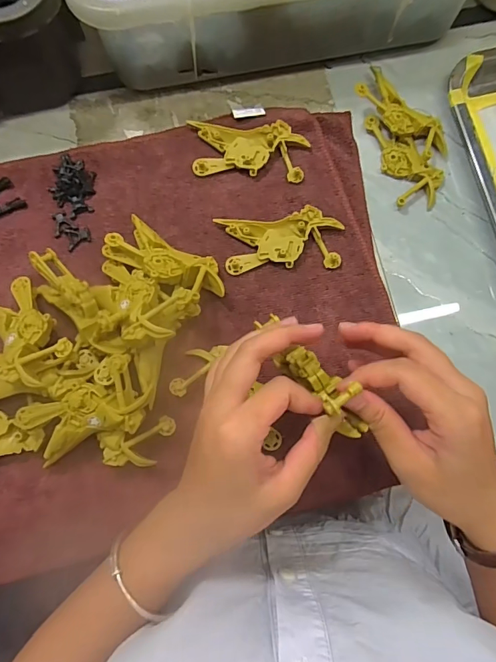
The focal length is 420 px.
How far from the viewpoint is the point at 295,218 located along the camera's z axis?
0.358 metres

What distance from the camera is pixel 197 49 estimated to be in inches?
13.98

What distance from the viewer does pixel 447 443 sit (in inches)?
8.69

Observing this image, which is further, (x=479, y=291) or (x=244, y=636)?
(x=479, y=291)

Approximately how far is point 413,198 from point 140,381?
0.285m

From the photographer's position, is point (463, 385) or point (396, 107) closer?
point (463, 385)

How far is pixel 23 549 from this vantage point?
0.315m

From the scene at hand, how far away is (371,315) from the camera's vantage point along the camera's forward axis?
35.2 centimetres

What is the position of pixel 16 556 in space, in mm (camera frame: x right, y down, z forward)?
(-174, 170, 315)

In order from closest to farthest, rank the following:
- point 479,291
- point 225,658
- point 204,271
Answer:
point 225,658 → point 204,271 → point 479,291

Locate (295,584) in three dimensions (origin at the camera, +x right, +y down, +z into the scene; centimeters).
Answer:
(2.9, 15.6, 25.8)

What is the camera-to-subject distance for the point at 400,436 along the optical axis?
23.8 cm

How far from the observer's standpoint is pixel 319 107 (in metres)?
0.392

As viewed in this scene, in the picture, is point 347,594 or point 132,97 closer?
point 347,594

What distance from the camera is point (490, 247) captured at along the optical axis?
369mm

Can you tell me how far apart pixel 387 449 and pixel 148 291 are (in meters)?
0.200

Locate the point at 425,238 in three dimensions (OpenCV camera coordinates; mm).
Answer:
(158, -82, 372)

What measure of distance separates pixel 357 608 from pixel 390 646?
2.7 centimetres

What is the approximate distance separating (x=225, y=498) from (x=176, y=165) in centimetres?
28.3

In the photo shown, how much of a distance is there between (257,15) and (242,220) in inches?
6.36

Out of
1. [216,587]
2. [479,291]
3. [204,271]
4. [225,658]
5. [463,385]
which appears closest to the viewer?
[225,658]

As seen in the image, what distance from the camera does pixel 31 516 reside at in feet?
1.040

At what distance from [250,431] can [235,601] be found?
10.8 cm
